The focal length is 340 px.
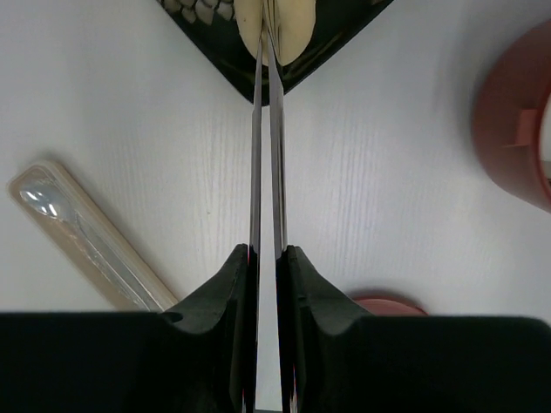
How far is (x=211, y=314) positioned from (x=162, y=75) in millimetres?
254

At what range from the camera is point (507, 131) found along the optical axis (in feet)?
0.67

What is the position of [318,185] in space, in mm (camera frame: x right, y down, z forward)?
(38, -19, 303)

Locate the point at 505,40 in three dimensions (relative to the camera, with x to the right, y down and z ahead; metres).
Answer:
(0.177, -0.128, 0.260)

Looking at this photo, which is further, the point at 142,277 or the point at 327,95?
the point at 142,277

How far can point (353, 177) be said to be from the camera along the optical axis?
0.982 feet

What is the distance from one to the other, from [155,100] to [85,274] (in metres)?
0.18

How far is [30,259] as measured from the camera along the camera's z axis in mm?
339

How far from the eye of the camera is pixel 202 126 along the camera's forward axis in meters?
0.29

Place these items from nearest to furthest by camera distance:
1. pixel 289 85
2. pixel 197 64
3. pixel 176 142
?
1. pixel 289 85
2. pixel 197 64
3. pixel 176 142

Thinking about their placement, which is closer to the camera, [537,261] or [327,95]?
[327,95]

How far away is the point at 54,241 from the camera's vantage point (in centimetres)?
30.8

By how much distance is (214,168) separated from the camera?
0.30 metres

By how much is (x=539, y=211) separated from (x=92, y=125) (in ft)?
1.32

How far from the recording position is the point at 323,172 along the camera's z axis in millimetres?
299

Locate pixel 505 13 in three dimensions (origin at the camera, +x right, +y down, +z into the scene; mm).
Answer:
(173, -145, 254)

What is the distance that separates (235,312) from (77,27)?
0.29 meters

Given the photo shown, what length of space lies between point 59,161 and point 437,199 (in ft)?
1.12

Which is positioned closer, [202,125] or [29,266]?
[202,125]

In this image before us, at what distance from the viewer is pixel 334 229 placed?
1.035 feet

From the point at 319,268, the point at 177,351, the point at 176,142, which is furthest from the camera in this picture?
the point at 319,268

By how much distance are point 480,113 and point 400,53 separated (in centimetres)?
7.7

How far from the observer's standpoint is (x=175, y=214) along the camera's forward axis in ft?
1.04
